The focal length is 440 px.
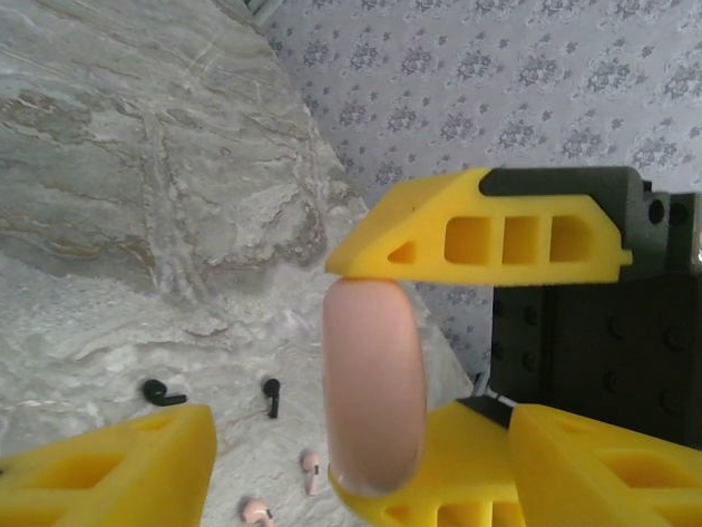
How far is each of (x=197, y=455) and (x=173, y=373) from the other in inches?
9.89

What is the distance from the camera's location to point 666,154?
549mm

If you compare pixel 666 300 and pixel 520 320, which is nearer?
pixel 666 300

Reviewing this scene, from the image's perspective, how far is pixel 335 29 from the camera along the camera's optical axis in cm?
69.3

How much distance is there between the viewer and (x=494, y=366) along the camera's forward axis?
16.3 cm

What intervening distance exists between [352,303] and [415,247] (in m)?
0.018

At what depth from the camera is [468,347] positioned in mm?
738

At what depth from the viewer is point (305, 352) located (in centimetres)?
43.0

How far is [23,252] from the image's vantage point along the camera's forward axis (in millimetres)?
277

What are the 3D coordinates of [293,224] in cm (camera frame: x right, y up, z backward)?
(-6.7, 4.5, -50.9)

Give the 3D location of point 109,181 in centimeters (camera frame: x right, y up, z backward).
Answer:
(-19.3, 6.6, -34.8)

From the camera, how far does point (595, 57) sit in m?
0.555

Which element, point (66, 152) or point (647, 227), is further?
point (66, 152)

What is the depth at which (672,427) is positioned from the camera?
10.5 cm

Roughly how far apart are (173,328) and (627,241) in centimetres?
31.3

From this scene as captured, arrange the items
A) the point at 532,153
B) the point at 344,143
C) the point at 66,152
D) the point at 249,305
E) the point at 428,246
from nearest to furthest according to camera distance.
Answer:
the point at 428,246, the point at 66,152, the point at 249,305, the point at 532,153, the point at 344,143

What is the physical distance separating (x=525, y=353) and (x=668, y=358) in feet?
0.156

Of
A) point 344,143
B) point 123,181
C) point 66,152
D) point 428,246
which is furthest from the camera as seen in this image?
point 344,143

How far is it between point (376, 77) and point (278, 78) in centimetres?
15.4

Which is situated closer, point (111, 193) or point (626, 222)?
point (626, 222)

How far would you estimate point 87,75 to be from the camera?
37.9 cm

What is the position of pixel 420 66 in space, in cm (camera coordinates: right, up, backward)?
(10.4, 29.5, -65.2)

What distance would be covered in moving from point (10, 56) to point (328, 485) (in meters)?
0.426
